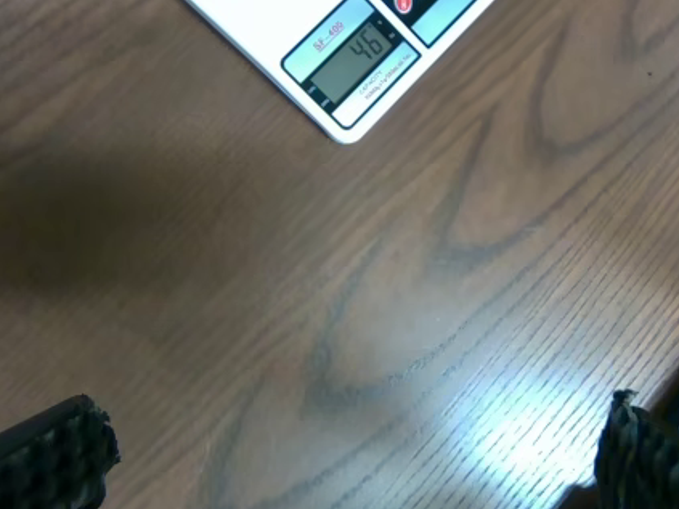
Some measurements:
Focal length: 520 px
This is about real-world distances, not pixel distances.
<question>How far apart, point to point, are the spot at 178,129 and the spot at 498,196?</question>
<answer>~19.8 cm</answer>
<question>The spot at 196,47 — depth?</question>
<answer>~31.5 cm</answer>
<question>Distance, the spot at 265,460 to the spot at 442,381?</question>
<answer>~11.1 cm</answer>
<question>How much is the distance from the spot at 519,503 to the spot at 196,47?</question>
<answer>~33.3 cm</answer>
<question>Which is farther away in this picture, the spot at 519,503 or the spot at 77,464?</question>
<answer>the spot at 519,503</answer>
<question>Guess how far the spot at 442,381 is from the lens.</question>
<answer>~30.8 cm</answer>
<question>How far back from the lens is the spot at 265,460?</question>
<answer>~29.6 cm</answer>
